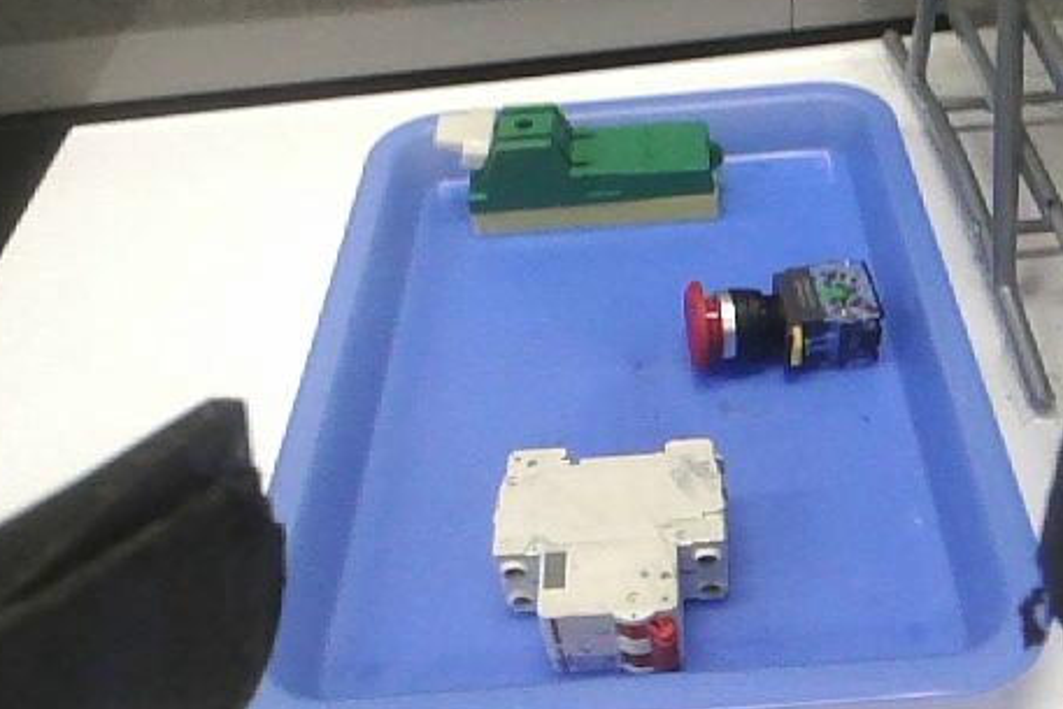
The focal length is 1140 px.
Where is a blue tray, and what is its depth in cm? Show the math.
Location: (882, 538)
Endpoints: (287, 433), (981, 383)
Size in the image = sqrt((981 - 287)^2 + (433 - 383)^2) = 696 px
True size: about 25.6 cm
Depth = focal length * true size / size in the image = 1140 * 25.6 / 696 = 41.9 cm
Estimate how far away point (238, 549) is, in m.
0.091
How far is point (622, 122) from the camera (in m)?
0.559
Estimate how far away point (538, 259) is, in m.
0.530
